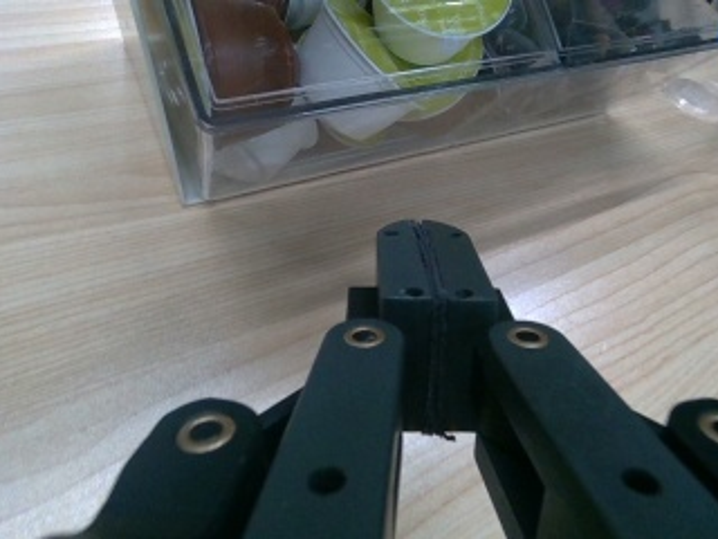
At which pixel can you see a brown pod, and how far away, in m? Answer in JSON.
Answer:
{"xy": [250, 46], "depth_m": 0.147}

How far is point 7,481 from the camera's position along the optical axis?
0.487 feet

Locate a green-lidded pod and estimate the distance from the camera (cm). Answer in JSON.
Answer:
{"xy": [438, 25], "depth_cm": 16.2}

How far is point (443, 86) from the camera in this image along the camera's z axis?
0.514 feet

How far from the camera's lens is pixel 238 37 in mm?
145

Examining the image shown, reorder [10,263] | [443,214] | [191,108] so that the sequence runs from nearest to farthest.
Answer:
[191,108] < [10,263] < [443,214]

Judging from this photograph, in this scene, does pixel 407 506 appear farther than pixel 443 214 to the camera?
No

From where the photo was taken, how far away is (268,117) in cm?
13.6

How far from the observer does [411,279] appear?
0.304ft

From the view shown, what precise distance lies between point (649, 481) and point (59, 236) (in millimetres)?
211

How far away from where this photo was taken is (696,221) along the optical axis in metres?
0.253

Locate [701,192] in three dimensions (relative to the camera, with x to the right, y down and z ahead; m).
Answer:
(0.197, -0.045, 0.267)

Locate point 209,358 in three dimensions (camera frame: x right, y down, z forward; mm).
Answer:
(-53, 32, 177)

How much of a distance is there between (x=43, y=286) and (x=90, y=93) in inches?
4.34

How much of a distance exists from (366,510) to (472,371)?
4.4 cm

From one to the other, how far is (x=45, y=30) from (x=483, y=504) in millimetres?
308

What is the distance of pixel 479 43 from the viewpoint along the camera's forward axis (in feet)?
0.545

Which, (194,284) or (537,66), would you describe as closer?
(537,66)

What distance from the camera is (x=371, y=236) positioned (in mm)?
218
